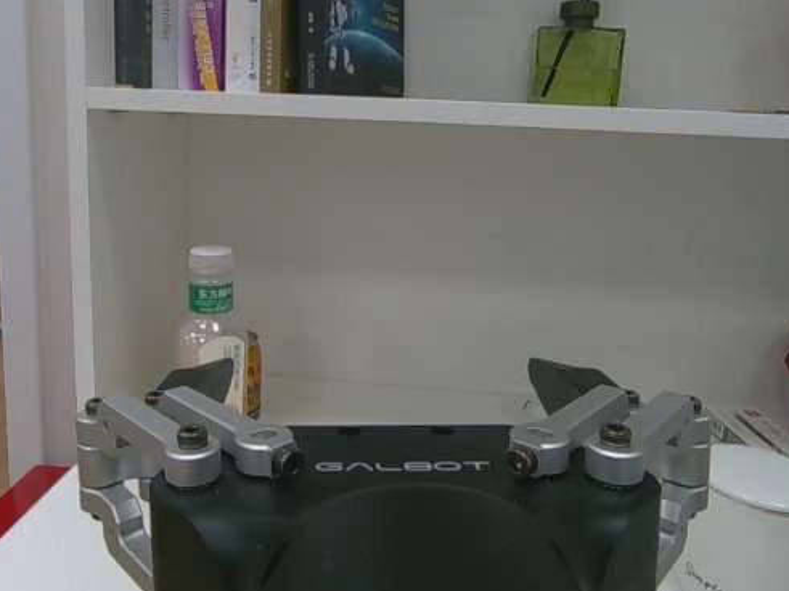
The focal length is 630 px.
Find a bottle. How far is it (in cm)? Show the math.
Pixel: (577, 65)
Edges: (535, 48), (623, 57)
Span in pixels = sqrt((623 - 535)**2 + (57 - 48)**2) = 88 px
True span ~ 9.1 cm
Distance from the camera = focal length * true span / span in pixels = 630 * 9.1 / 88 = 65.1 cm
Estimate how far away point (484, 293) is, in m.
0.760
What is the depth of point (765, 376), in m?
0.739
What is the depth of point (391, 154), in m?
0.747
